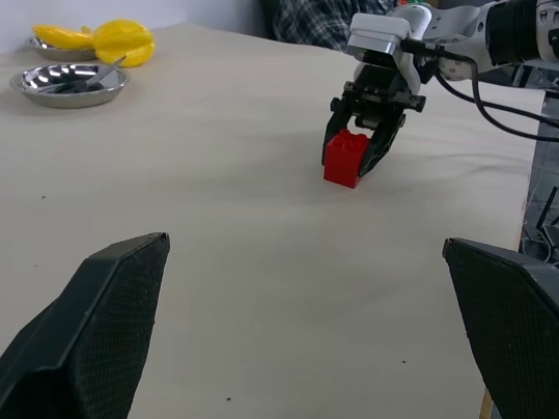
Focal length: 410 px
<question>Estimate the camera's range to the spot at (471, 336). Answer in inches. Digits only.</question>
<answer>3.5</answer>
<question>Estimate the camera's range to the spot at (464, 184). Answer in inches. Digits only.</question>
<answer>15.8</answer>
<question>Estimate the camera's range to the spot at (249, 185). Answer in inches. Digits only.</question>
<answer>14.6</answer>
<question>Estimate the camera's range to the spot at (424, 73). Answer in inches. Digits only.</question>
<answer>15.9</answer>
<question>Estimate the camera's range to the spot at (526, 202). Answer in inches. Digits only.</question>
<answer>15.1</answer>
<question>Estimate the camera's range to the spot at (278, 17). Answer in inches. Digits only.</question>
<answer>44.0</answer>
